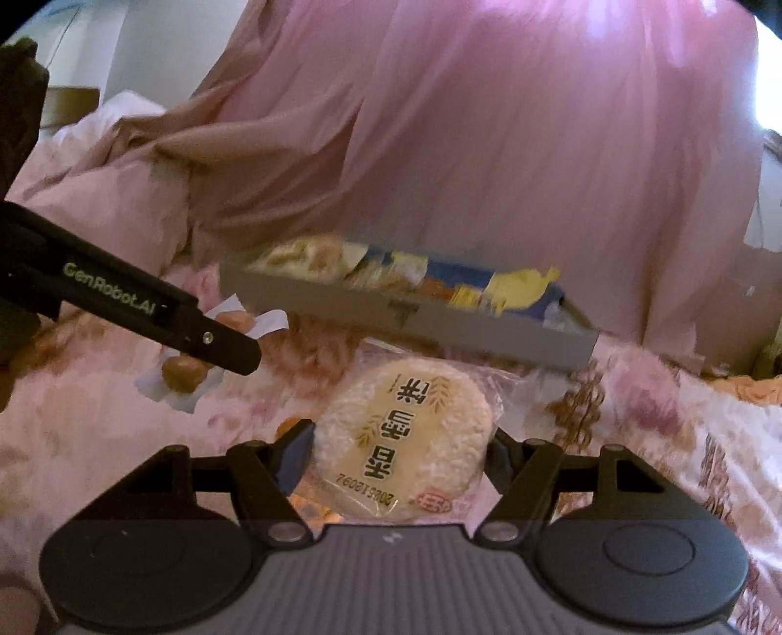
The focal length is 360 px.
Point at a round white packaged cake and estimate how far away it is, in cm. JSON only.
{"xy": [400, 444], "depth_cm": 11.7}
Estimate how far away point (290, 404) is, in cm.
30.2
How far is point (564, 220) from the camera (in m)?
0.50
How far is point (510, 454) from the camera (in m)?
0.10
